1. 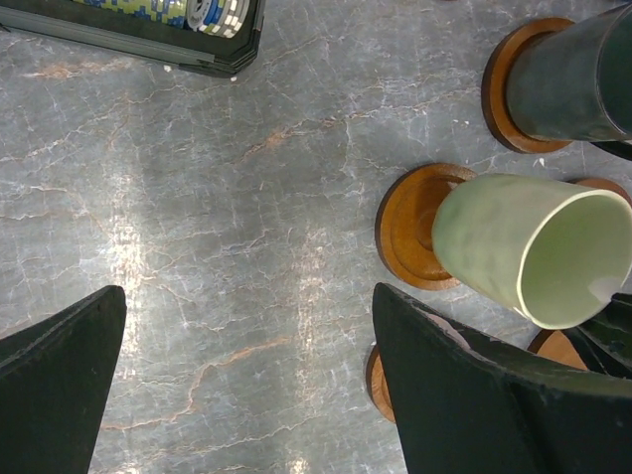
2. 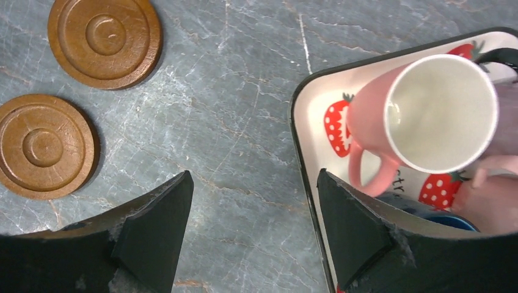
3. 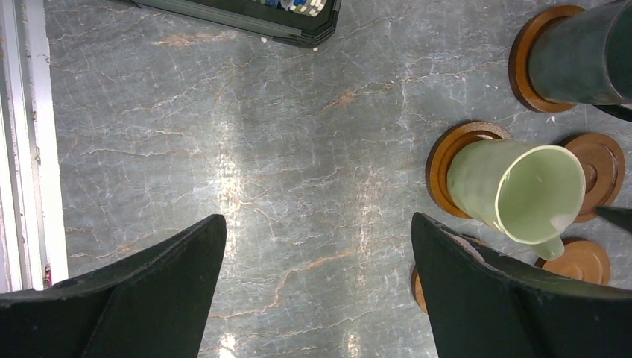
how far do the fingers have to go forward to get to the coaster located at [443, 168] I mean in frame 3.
14.9 cm
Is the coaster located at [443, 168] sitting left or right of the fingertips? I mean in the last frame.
Right
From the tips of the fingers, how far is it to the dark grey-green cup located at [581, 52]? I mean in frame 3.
29.0 cm
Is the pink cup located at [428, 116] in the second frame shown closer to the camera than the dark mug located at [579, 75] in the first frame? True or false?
True
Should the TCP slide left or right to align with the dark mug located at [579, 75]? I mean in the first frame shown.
Right
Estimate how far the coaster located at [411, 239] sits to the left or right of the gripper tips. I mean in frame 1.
Right by 13.7 cm
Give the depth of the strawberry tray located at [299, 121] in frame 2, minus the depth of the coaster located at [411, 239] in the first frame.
-8.8 cm
